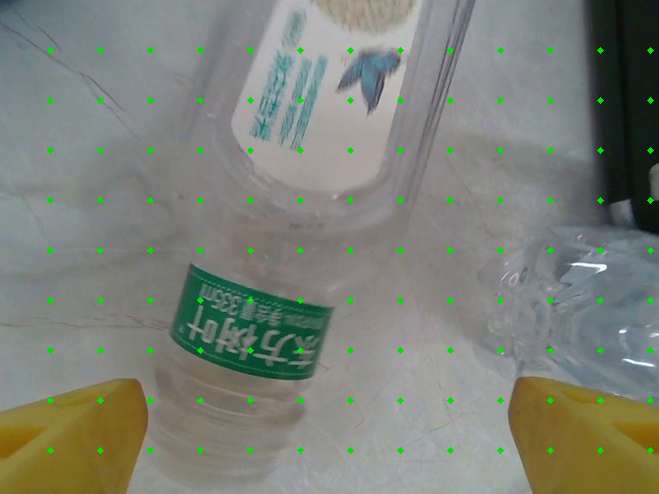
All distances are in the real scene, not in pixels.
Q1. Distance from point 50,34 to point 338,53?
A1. About 10.1 centimetres

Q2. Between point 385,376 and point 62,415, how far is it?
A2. About 9.9 centimetres

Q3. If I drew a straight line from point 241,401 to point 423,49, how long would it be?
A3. About 14.4 centimetres

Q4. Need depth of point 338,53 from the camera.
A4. About 8.0 centimetres

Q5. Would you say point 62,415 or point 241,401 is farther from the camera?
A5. Point 241,401

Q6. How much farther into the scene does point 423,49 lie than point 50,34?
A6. About 3.2 centimetres

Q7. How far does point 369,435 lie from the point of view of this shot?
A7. About 13.9 centimetres

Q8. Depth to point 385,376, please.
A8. About 14.2 centimetres

